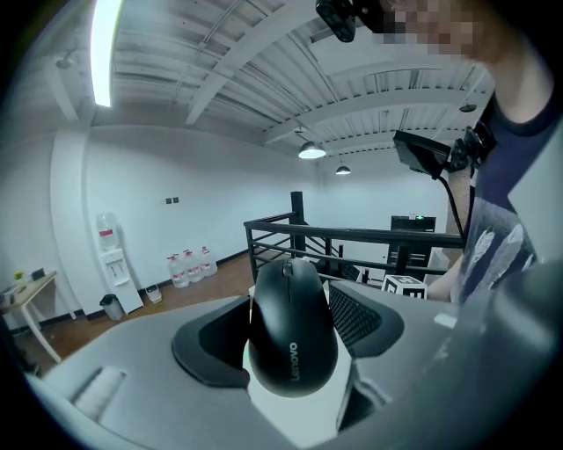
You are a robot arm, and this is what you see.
Prompt: Is the mouse seen at [292, 329] out past 0.06 m from the camera? Reply YES or NO.
Response: YES

Prompt: Is the point at [273, 157] out past 5 m from the camera? Reply YES or NO.
Response: NO

Prompt: Is the point at [325, 121] out past 1 m from the camera? Reply YES or NO.
Response: YES

Prompt: Is the point at [281, 154] out past 6.8 m from the camera? Reply YES or NO.
Response: NO

Prompt: Is the point at [196, 286] out past 0.9 m from the camera? Reply YES or NO.
Response: YES

